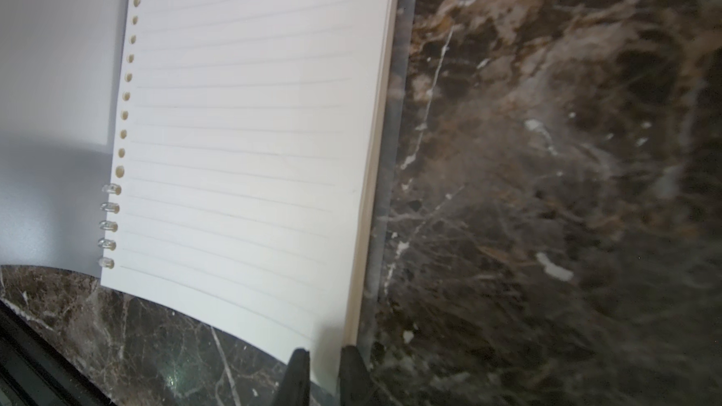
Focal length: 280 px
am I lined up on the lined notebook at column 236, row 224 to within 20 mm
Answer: No
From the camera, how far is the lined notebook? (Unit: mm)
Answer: Approximately 126 mm.
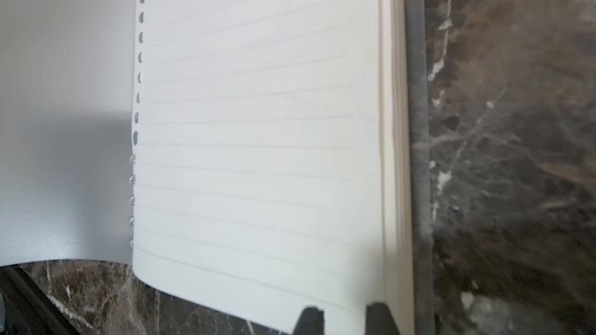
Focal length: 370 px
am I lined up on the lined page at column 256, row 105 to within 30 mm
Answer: No
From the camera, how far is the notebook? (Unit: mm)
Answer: Approximately 195 mm.
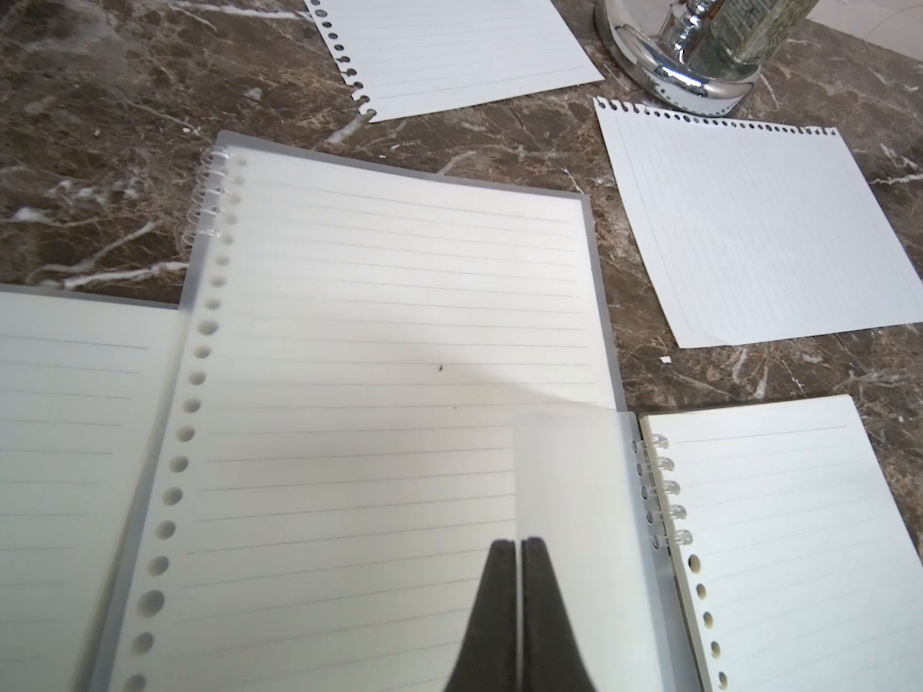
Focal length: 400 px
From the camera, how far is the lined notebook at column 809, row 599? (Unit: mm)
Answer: Approximately 185 mm.
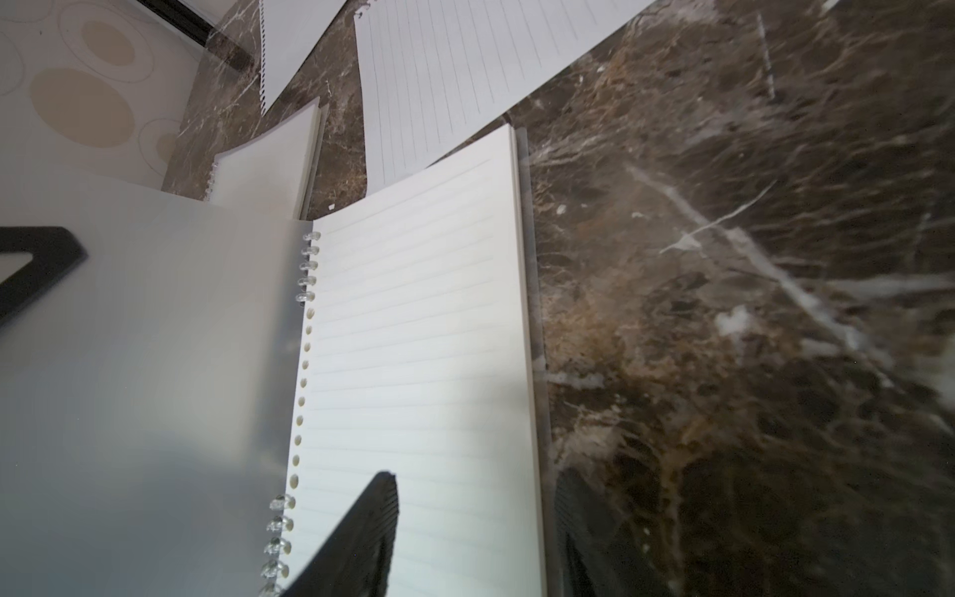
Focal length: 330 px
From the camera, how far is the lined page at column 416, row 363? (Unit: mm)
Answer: Approximately 155 mm.
